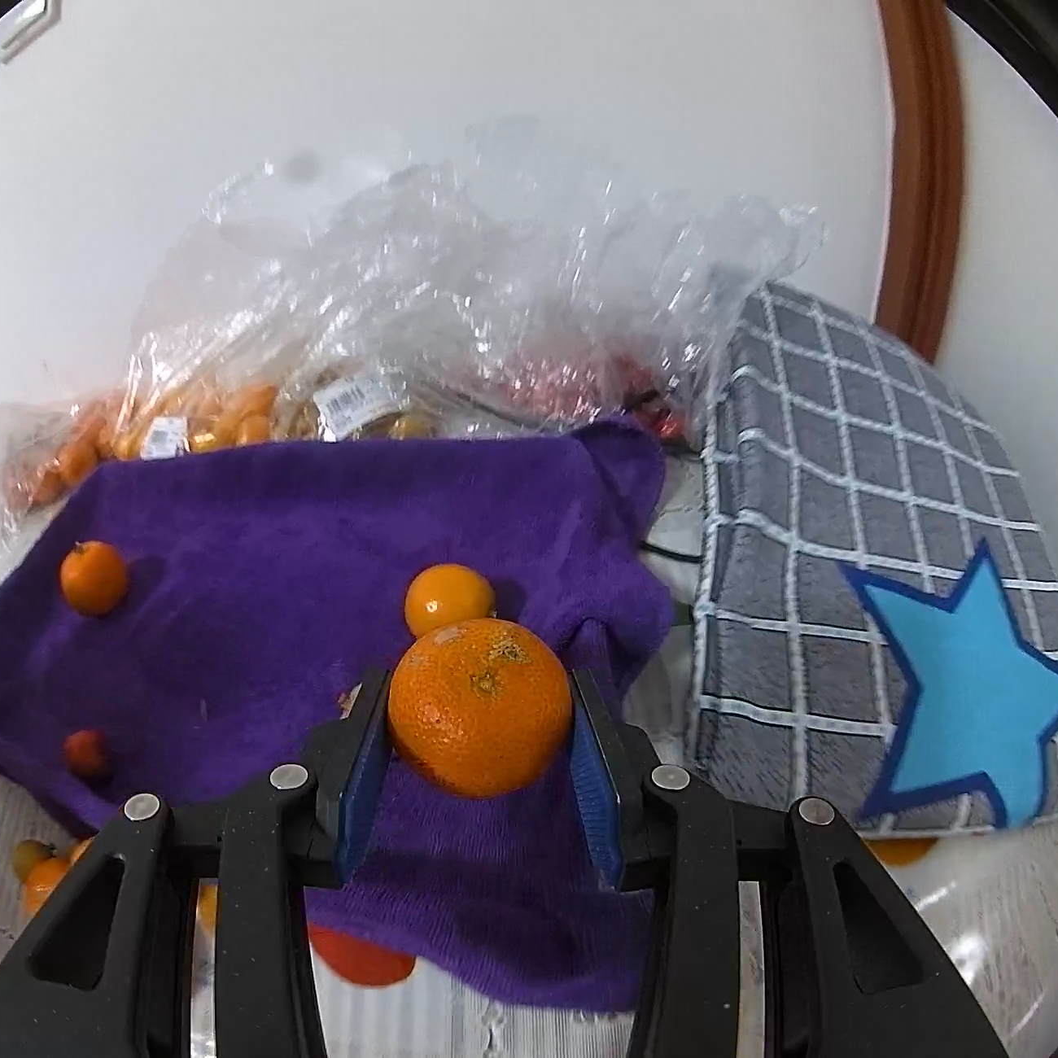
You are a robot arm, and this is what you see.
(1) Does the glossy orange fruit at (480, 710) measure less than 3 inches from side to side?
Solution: yes
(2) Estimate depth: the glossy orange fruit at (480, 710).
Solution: The camera is 9.7 centimetres from the glossy orange fruit at (480, 710).
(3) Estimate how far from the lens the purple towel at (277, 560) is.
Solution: It's roughly 24.1 centimetres from the lens.
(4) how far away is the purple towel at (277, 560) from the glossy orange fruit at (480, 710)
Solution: That's roughly 18.0 centimetres.
